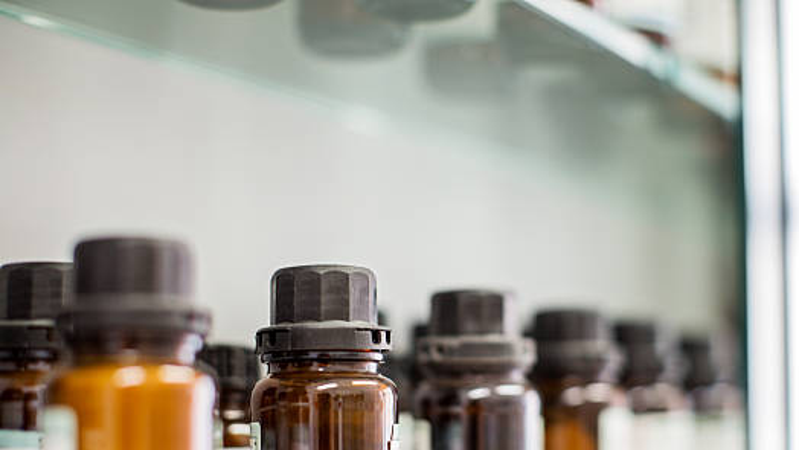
Width across the plastic lid @ 134,287, please. (in cm) Digits only. 3.5
How much length does the bottle neck @ 136,347 have, in cm? Digits only. 3.9
How far into the scene is the amber glass bottle @ 325,446, counting from the camera, in cm? Digits only. 57.4
